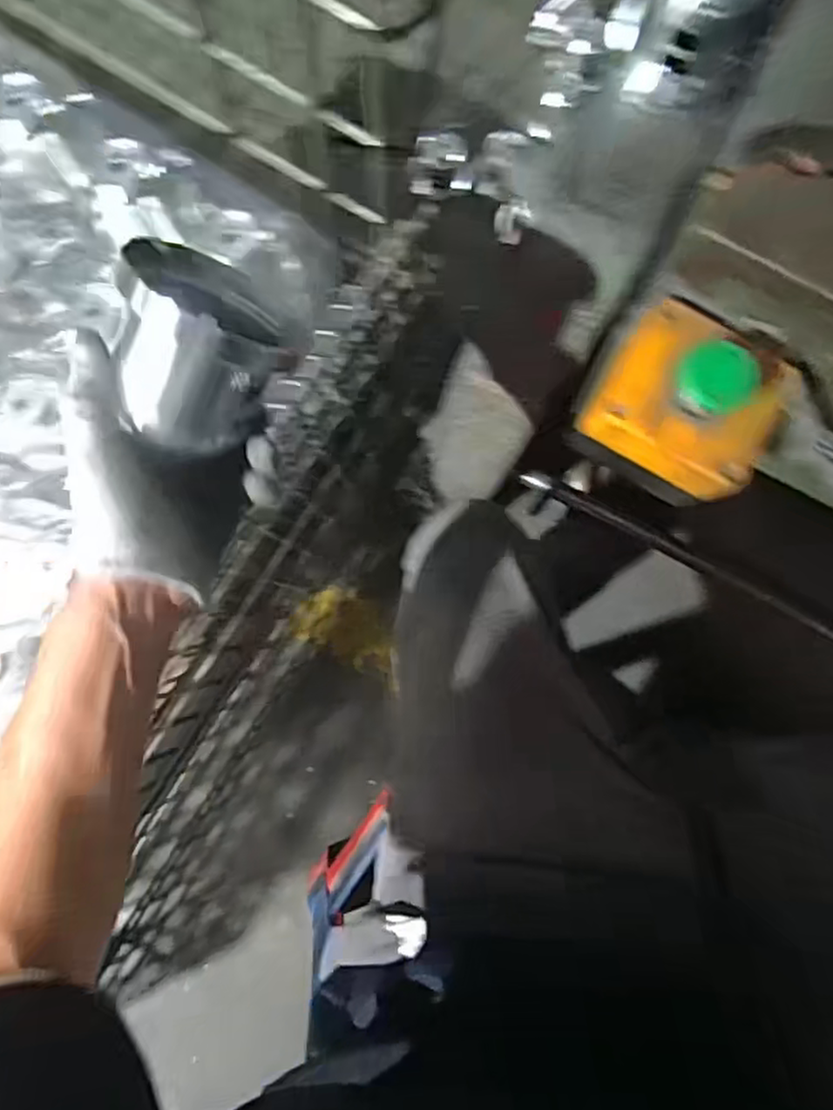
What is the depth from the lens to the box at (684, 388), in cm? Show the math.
Edges: (728, 323), (637, 484)
True span parallel to the image plane ≈ 9.3 cm
Span in the image = sqrt((728 - 637)^2 + (484 - 323)^2) = 185 px
Focal length ≈ 670 px
Depth = focal length * true span / span in the image = 670 * 9.3 / 185 = 33.7 cm
